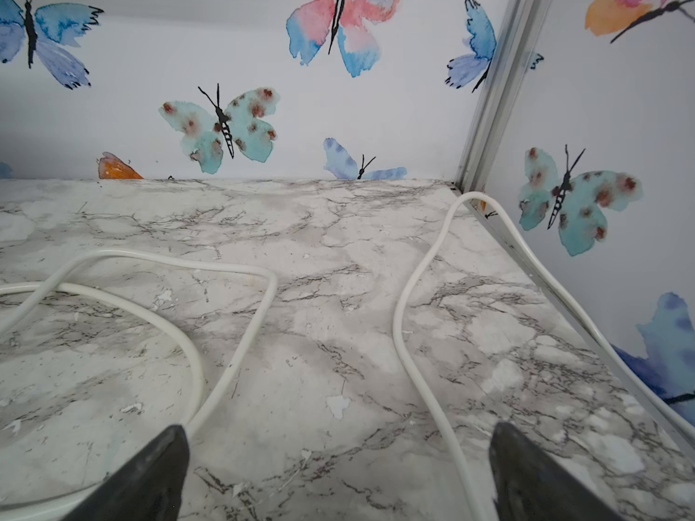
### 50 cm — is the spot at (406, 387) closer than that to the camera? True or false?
True

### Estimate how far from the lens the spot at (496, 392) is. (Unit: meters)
Close to 0.221 m.

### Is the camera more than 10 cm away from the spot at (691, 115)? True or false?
True

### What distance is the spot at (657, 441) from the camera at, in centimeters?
It's roughly 20.8 cm from the lens.

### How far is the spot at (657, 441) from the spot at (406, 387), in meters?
0.159 m

